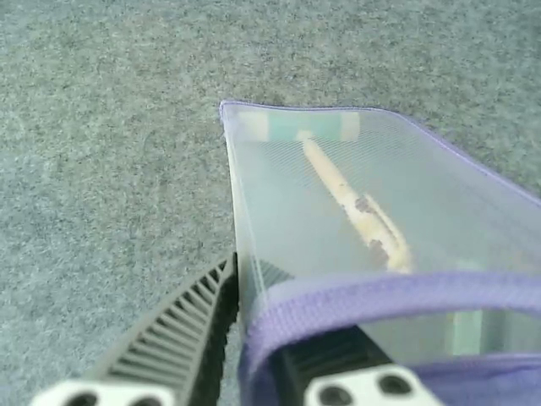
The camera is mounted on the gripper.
Depth estimate for the cream pen @ (355, 203), please. Report lengths in centimeters. Roughly is fine. Format: JSON
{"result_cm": 24}
What's the spatial distance between the cream pen @ (355, 203) and the surface at (532, 231), in centimeters? Roughly is fine. Format: JSON
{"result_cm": 12}
From the camera, how far is the white-and-mint block @ (297, 127), in centimeters? Roughly is fine. Format: JSON
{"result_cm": 27}
Which sits further from the lens, the surface at (296, 164) or the surface at (352, 360)? Format: JSON
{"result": "surface at (296, 164)"}
